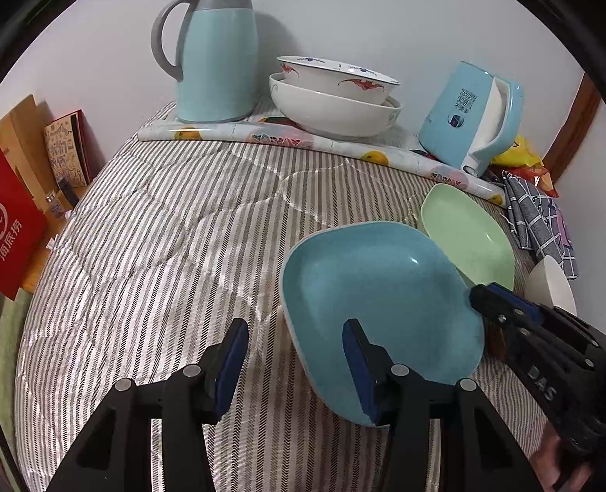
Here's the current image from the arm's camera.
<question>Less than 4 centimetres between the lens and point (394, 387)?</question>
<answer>no</answer>
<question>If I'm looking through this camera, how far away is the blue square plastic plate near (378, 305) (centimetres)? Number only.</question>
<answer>17.2</answer>
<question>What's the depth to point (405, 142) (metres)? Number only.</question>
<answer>0.376</answer>
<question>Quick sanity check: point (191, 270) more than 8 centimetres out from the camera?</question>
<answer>yes</answer>
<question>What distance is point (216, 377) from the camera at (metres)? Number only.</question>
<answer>0.071</answer>
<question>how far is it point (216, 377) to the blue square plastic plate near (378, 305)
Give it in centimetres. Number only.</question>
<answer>13.3</answer>
